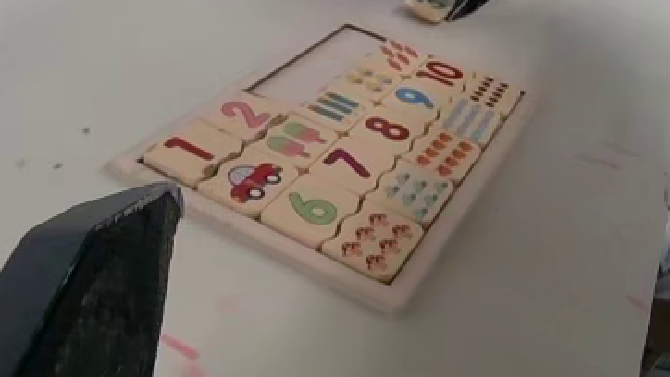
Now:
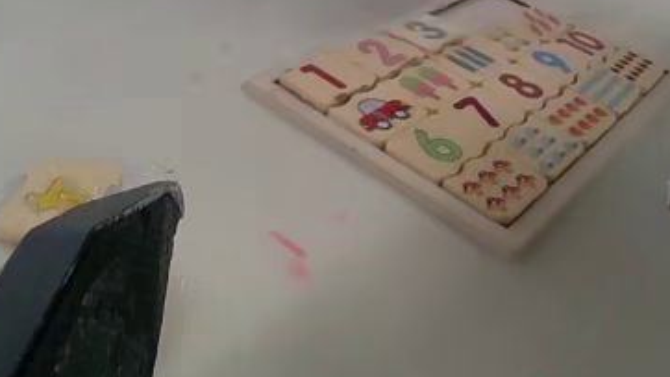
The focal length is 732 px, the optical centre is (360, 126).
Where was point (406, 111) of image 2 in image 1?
[277, 175]
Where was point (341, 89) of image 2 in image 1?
[208, 160]
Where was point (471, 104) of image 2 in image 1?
[340, 157]
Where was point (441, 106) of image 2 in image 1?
[311, 163]
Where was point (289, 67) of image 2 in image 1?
[153, 143]
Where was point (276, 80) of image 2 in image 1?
[140, 159]
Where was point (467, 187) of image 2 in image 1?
[346, 248]
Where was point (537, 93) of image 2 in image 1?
[404, 134]
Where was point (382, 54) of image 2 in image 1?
[246, 115]
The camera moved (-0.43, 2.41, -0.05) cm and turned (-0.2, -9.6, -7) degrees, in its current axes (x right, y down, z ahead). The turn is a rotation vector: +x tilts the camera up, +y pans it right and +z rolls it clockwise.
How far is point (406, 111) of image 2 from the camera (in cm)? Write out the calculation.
Same point in image 1: (277, 175)
Lens distortion: small
Without the rotation = (277, 175) rotated by (0.2, 9.6, 7) degrees = (395, 169)
Disparity in y = 169 - 111 = 58 px
Pixels from centre = 169 - 126 = 43 px
Depth = (focal length * move down - pixels from centre * move ahead) / disparity = (732 * 2.41 - 43 * (-0.05)) / 58 = (1764.12 - (-2.15)) / 58 = 1766.27 / 58 = 30.5 cm
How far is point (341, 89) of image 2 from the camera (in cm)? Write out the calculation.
Same point in image 1: (208, 160)
Lens distortion: small
Without the rotation = (208, 160) rotated by (0.2, 9.6, 7) degrees = (330, 146)
Disparity in y = 146 - 89 = 57 px
Pixels from centre = 146 - 126 = 20 px
Depth = (focal length * move down - pixels from centre * move ahead) / disparity = (732 * 2.41 - 20 * (-0.05)) / 57 = (1764.12 - (-1)) / 57 = 1765.12 / 57 = 31.0 cm
